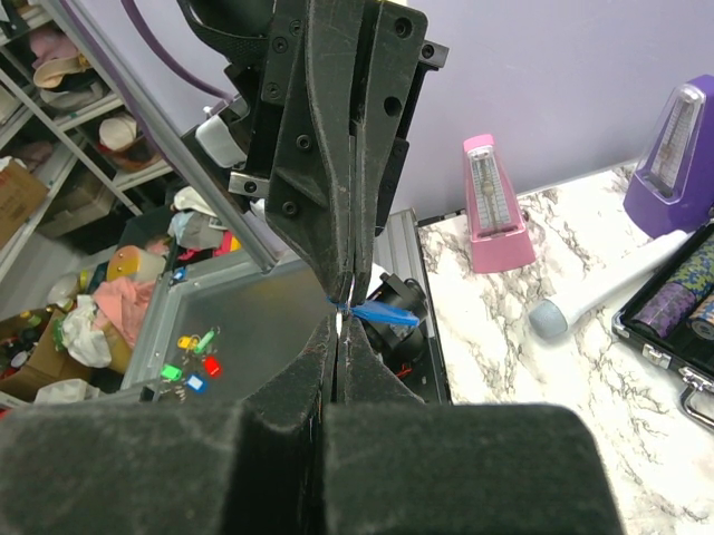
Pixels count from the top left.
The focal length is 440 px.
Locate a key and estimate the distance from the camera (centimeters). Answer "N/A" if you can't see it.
(337, 323), 13.9 cm
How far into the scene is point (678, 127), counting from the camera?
51.7 cm or so.
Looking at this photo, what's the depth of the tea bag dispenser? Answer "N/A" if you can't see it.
N/A
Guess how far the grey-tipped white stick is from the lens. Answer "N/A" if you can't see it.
Roughly 55.4 cm from the viewpoint.
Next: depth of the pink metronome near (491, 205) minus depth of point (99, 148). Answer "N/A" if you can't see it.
Approximately -171.7 cm.
